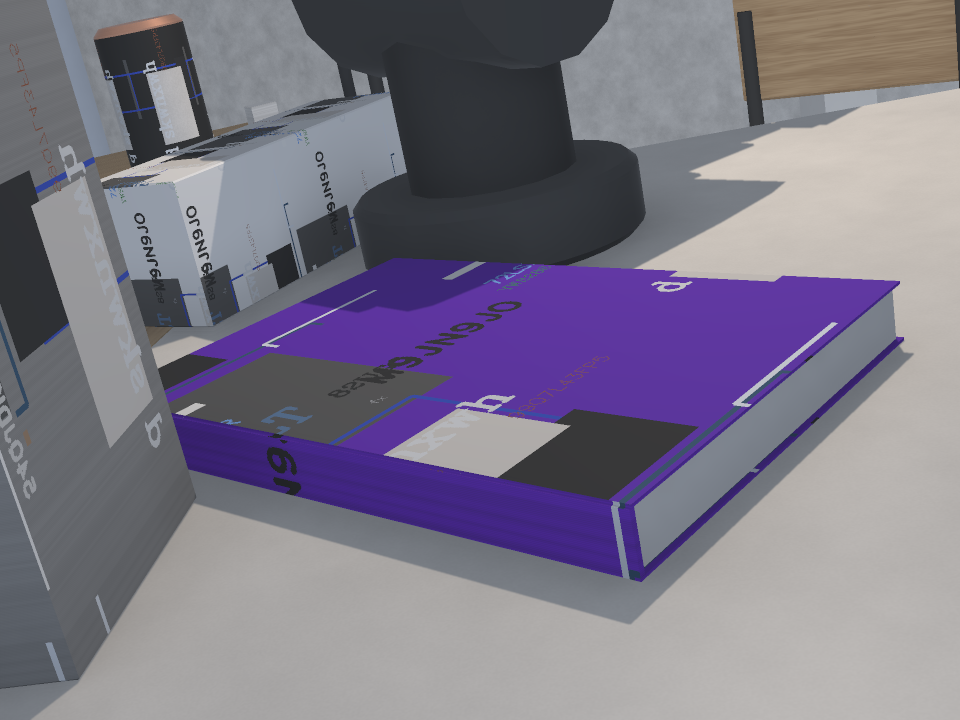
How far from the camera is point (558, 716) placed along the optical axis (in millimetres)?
245

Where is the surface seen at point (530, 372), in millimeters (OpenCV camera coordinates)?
(16, 4, 373)

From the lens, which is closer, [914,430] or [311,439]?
[914,430]

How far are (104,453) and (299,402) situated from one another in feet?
0.254

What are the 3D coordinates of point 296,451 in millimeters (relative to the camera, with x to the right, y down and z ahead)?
(-55, 27, 360)

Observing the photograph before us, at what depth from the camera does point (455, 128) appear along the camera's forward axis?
548 mm

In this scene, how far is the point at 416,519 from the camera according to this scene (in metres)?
0.335

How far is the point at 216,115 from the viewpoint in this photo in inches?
167.53

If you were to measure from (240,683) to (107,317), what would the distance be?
11.6cm

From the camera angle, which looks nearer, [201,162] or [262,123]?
[201,162]

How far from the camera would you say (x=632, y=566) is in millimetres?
287

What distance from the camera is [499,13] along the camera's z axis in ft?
1.665

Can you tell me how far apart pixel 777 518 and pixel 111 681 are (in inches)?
6.62

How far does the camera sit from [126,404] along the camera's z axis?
1.120 ft

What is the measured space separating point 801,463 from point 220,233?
0.327 m

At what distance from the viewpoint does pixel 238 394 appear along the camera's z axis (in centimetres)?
40.5

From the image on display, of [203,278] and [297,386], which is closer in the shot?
[297,386]

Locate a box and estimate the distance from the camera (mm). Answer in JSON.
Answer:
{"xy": [250, 207], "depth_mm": 580}
